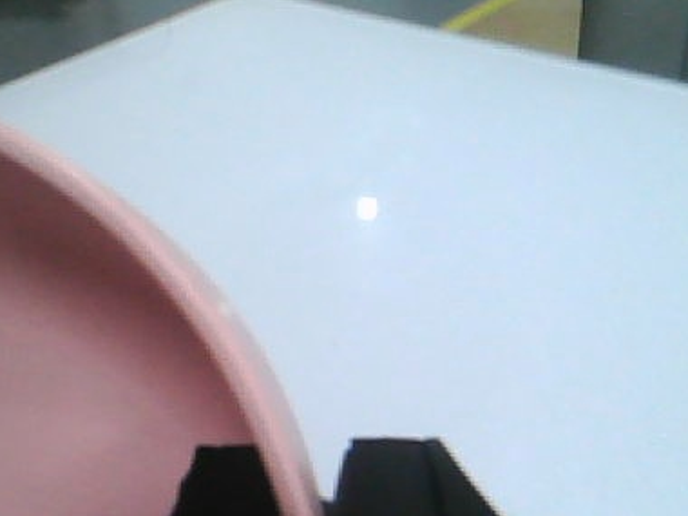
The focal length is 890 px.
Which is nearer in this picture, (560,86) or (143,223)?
(143,223)

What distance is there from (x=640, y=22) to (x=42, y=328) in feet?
3.325

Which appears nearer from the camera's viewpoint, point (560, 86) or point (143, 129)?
point (143, 129)

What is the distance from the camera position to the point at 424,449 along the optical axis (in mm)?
109

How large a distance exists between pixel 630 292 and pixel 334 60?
0.342 m

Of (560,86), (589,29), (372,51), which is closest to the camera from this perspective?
(560,86)

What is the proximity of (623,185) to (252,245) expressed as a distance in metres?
0.229

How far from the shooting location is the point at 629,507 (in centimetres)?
35.5

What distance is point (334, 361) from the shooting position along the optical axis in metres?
0.426

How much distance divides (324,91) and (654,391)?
35.6 cm

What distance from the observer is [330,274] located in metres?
0.483

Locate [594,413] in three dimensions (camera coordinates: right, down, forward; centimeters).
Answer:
(10.9, 6.8, 39.6)

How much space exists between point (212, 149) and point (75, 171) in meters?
0.502

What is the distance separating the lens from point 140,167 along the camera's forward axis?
1.913ft

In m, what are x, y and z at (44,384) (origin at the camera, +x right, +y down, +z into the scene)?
(-0.049, 0.021, 0.143)

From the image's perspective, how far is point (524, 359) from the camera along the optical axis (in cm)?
42.5

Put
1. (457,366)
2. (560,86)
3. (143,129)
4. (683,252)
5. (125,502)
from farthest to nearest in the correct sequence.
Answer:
(560,86), (143,129), (683,252), (457,366), (125,502)

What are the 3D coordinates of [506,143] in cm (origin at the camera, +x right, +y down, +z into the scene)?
(10.7, -7.6, 59.9)

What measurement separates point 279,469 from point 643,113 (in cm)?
59.0

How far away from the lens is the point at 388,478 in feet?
0.332

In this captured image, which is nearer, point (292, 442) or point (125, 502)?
point (292, 442)

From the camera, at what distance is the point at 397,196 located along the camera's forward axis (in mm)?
548

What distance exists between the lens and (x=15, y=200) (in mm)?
125
